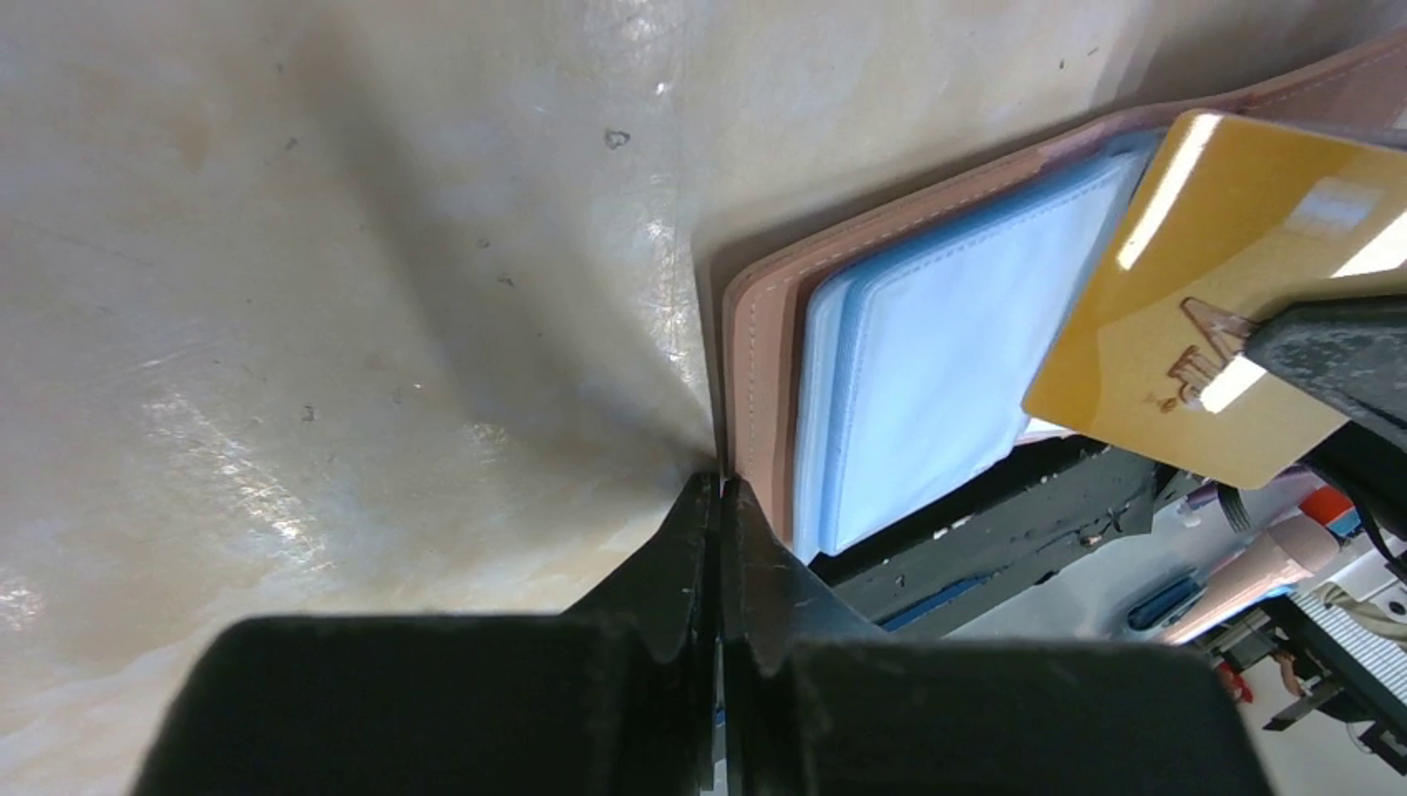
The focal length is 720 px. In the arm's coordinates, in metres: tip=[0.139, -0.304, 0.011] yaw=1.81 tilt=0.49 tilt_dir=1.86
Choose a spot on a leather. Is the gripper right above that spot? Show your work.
Leather: pixel (1346, 90)
Spot straight below the gripper: (712, 487)
Gap right in the picture ≈ 0.136 m
Gap up in the picture ≈ 0.060 m
Picture right, in the arm's axes = (cos(yaw), sin(yaw)) = (cos(1.81), sin(1.81)) = (-0.237, 0.972)
Picture up, in the arm's axes = (-sin(yaw), cos(yaw)) = (-0.972, -0.237)
Move = gap right × picture right + gap up × picture up = 0.136 × (-0.237, 0.972) + 0.060 × (-0.972, -0.237) = (-0.091, 0.118) m
Target = tip + move = (0.139, -0.304) + (-0.091, 0.118) = (0.048, -0.186) m
Distance to move = √((-0.091)² + 0.118²) = 0.149 m
Lined up (within 0.02 m)? 0.149 ≥ 0.02, so no
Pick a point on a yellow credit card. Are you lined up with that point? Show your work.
Yellow credit card: pixel (1263, 228)
Spot straight below the gripper: (712, 487)
Gap right in the picture ≈ 0.090 m
Gap up in the picture ≈ 0.054 m
Picture right, in the arm's axes = (cos(yaw), sin(yaw)) = (cos(1.81), sin(1.81)) = (-0.237, 0.972)
Picture up, in the arm's axes = (-sin(yaw), cos(yaw)) = (-0.972, -0.237)
Move = gap right × picture right + gap up × picture up = 0.090 × (-0.237, 0.972) + 0.054 × (-0.972, -0.237) = (-0.074, 0.075) m
Target = tip + move = (0.139, -0.304) + (-0.074, 0.075) = (0.065, -0.229) m
Distance to move = √((-0.074)² + 0.075²) = 0.105 m
Lined up (within 0.02 m)? 0.105 ≥ 0.02, so no
